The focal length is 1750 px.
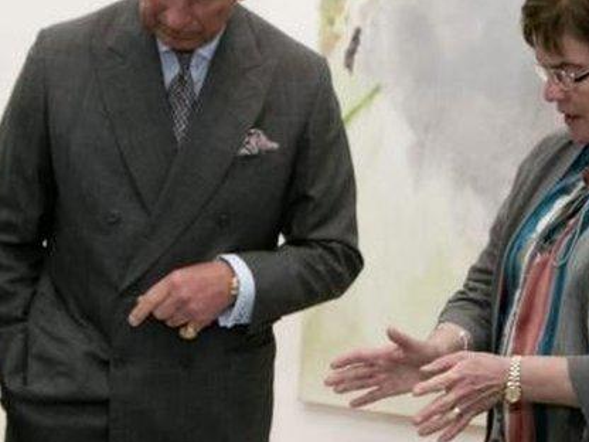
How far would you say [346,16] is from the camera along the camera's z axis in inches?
185

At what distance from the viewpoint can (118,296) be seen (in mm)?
3036

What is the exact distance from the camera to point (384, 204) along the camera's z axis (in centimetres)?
468

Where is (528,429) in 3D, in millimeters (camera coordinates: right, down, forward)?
(389, 348, 2950)

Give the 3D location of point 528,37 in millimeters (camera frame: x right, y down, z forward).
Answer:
(377, -296, 2885)

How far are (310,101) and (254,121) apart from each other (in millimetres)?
122

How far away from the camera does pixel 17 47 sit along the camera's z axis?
4.95 m

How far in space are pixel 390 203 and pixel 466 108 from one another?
33cm

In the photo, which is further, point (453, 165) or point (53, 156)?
point (453, 165)

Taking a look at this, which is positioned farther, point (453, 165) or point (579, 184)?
point (453, 165)

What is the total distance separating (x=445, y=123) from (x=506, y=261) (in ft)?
5.26

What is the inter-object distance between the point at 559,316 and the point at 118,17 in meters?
0.93

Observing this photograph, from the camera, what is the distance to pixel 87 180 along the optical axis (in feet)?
9.93

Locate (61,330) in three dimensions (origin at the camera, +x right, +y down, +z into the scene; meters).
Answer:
(-0.41, 0.19, 3.07)

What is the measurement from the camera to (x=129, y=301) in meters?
3.03

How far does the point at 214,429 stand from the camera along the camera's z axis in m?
3.09

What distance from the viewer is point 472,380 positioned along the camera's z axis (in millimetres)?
2782

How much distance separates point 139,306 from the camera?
2.93 metres

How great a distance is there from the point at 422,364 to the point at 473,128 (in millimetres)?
1697

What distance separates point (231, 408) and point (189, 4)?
2.35ft

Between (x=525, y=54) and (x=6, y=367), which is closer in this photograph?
(x=6, y=367)
